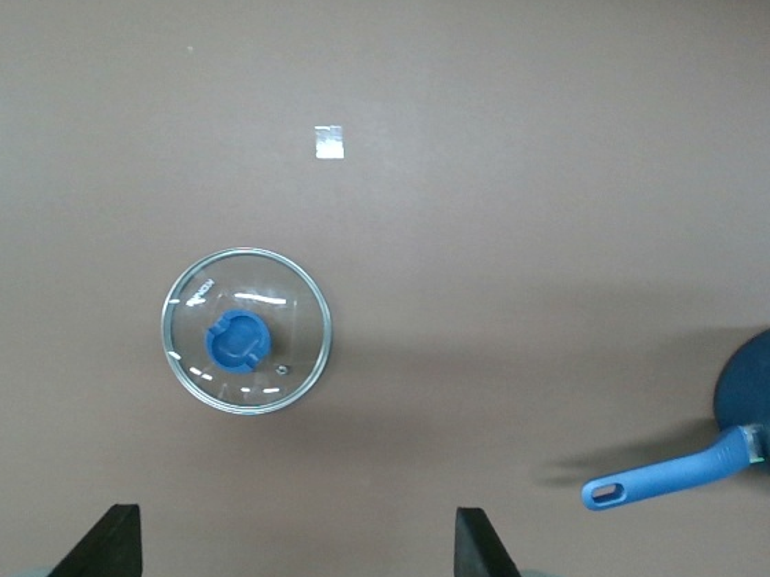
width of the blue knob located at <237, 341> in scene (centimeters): 6.1
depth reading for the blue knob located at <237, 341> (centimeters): 49.7
